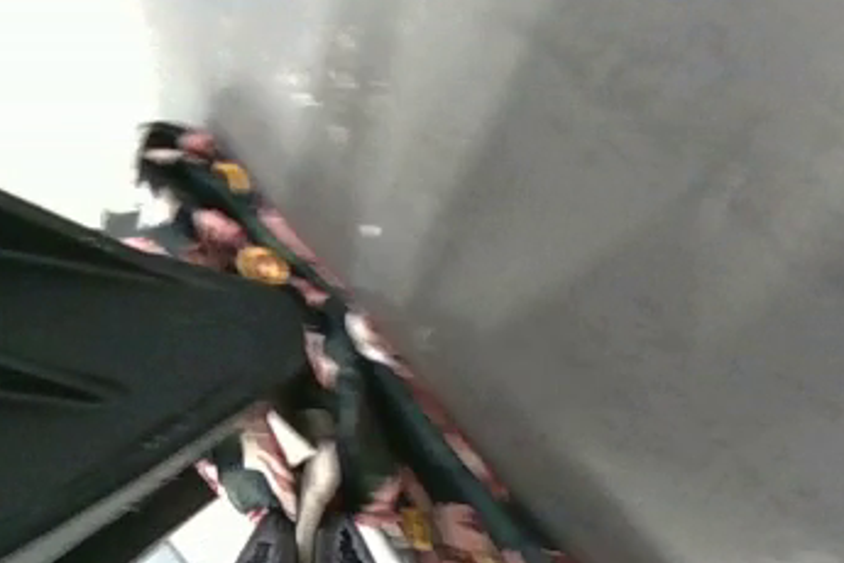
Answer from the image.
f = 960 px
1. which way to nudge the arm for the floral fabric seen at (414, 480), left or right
Right
